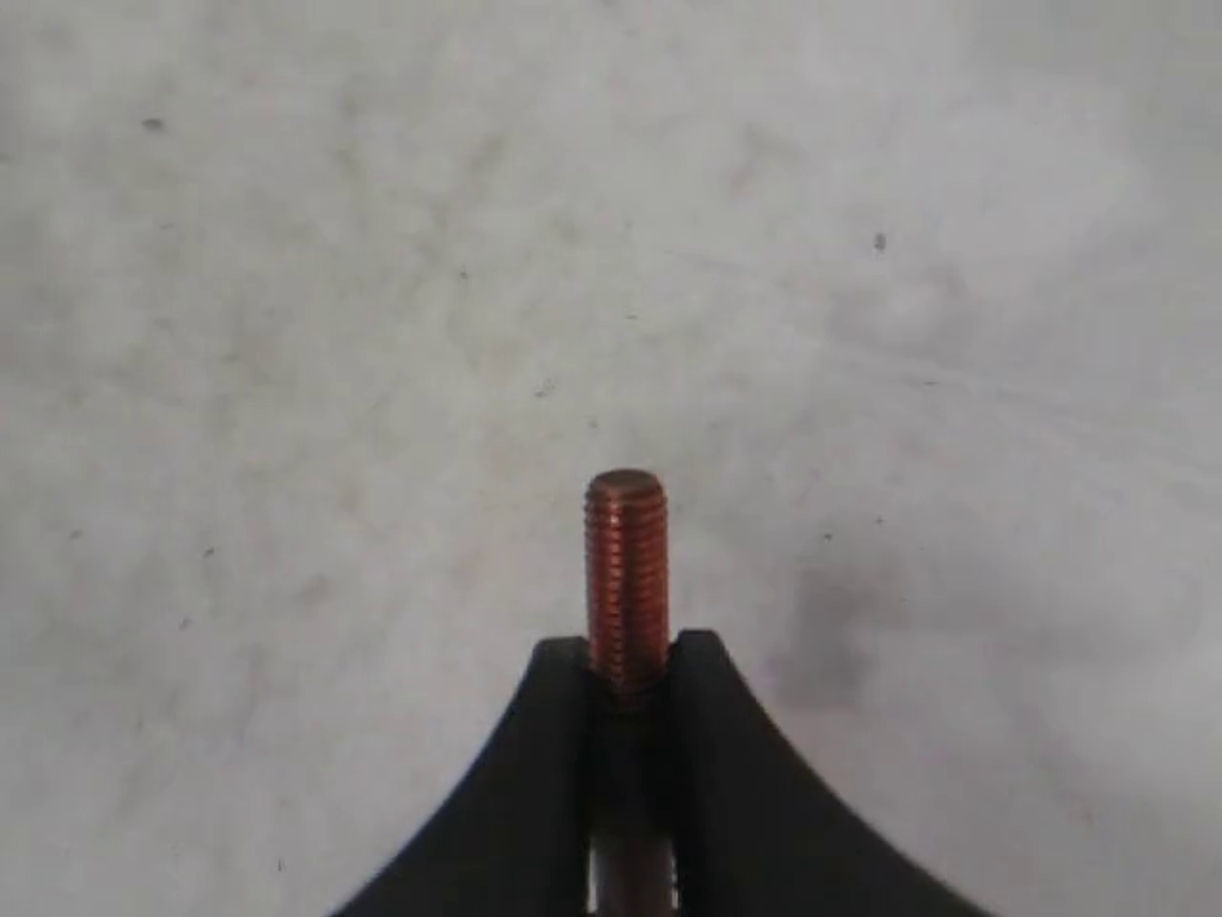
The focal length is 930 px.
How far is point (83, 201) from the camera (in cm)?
17.3
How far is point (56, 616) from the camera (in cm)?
18.2
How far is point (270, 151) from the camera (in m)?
0.17
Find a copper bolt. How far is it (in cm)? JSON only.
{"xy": [625, 501], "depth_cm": 9.6}
